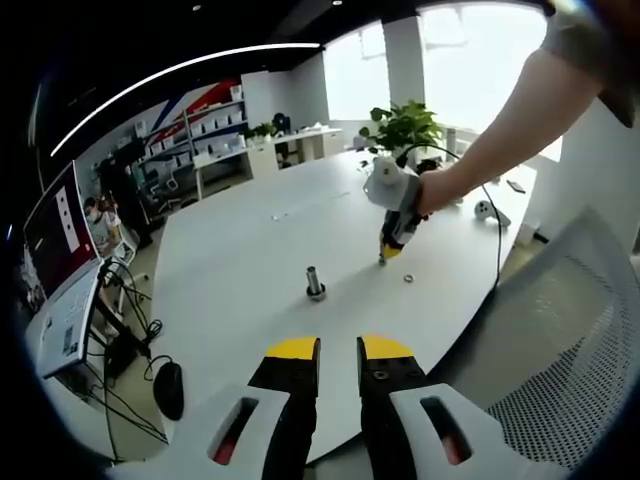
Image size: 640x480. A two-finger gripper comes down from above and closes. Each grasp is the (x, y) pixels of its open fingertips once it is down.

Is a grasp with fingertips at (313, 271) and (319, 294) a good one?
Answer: Yes

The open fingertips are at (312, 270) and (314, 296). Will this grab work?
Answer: Yes

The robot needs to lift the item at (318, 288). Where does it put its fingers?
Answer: [[304, 285], [324, 280]]

